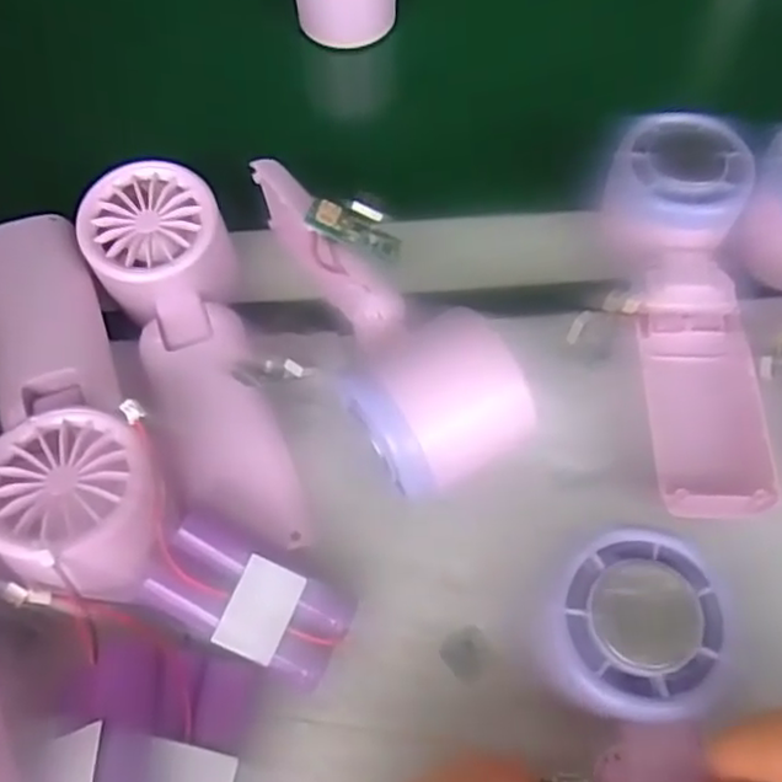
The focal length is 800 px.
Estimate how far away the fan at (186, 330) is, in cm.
30.3
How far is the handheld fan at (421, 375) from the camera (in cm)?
30.1
